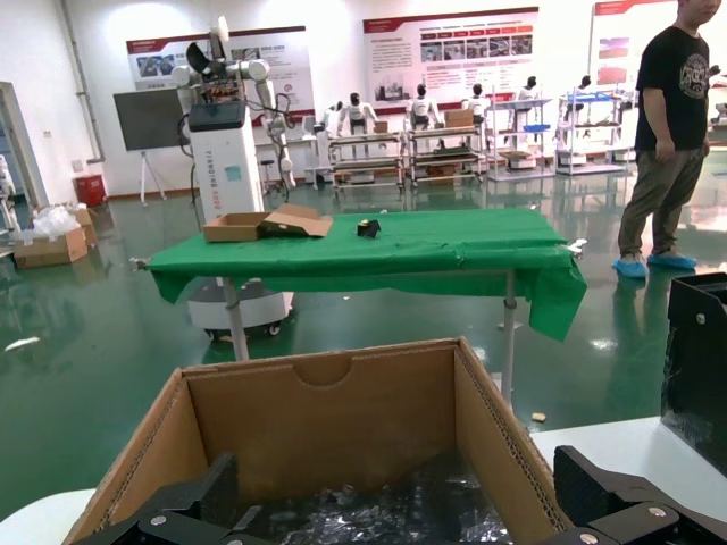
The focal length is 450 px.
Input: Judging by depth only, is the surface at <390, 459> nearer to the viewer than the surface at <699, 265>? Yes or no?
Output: yes
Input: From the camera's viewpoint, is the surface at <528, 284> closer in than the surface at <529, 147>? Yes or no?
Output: yes
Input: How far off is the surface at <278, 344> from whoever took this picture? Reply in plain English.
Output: Looks like 2.25 m.
